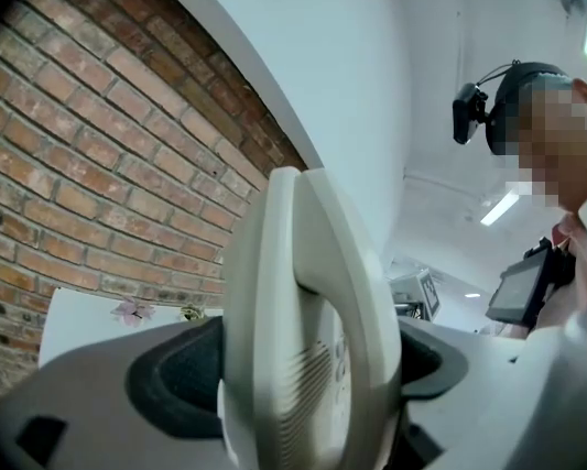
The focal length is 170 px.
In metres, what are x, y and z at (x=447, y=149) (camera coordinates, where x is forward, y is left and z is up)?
(1.507, -1.965, 1.131)

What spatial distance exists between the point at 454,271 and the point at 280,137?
389.0 centimetres

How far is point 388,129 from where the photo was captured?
0.957 m

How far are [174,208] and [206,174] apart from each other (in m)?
0.125

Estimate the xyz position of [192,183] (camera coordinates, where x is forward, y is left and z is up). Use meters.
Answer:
(0.400, 0.270, 0.138)

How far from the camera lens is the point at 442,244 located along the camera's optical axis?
2.554 meters

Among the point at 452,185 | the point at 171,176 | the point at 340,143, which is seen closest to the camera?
the point at 171,176

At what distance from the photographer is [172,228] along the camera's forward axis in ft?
1.302

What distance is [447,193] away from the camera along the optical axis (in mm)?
1942

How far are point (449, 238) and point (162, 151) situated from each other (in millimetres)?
3852

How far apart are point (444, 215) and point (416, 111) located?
1.986 m

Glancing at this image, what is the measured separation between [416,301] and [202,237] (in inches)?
20.91

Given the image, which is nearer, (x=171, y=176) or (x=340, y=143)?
(x=171, y=176)

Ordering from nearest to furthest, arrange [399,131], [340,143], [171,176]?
[171,176]
[340,143]
[399,131]

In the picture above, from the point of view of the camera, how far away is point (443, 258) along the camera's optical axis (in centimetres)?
257.8

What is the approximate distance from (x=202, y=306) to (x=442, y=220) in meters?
3.683

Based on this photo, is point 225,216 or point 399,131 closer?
point 225,216

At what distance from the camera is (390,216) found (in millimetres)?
2083

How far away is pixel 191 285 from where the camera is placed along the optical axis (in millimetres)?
489

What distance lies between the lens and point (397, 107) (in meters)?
0.964

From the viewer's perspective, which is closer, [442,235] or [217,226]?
[217,226]

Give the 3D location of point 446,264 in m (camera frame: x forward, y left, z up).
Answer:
(2.530, -3.034, -0.587)

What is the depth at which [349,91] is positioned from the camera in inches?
20.01
